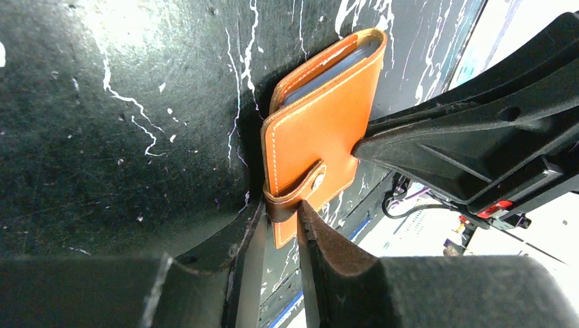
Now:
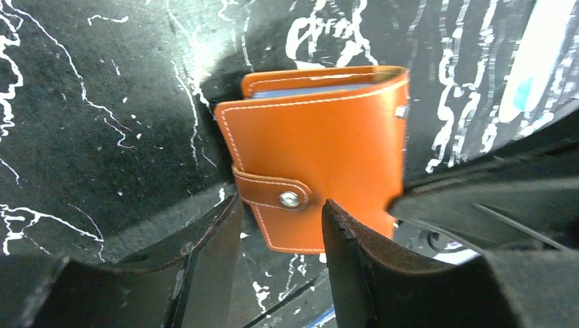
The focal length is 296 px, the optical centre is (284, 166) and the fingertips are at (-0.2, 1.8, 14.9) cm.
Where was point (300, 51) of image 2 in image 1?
[344, 25]
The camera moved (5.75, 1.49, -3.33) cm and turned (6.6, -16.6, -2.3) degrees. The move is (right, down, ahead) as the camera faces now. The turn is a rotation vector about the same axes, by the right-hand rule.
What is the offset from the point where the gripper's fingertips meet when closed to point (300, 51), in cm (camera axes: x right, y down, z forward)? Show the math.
Match in image 1: (344, 25)
Lens distortion: small
Corrected for the turn = (344, 25) rotated by (-6.6, 16.6, 2.3) degrees = (442, 57)
Parallax in x = 442 - 300 = 142 px
Pixels from centre = 442 - 284 = 158 px
Depth = (focal length * move right - pixels from centre * move ahead) / parallax = (296 * 5.75 - 158 * (-3.33)) / 142 = (1702 - (-526.14)) / 142 = 2228.14 / 142 = 15.7 cm
Right of the camera = (x - centre x) * depth / focal length = (300 - 284) * 15.7 / 296 = 0.8 cm
Down from the camera = (y - centre y) * depth / focal length = (51 - 166) * 15.7 / 296 = -6.1 cm
From the fingertips = (right, down, depth) - fingertips = (0.8, -6.1, 15.7) - (-0.2, 1.8, 14.9) = (1.0, -7.9, 0.8) cm
Between the fingers? no
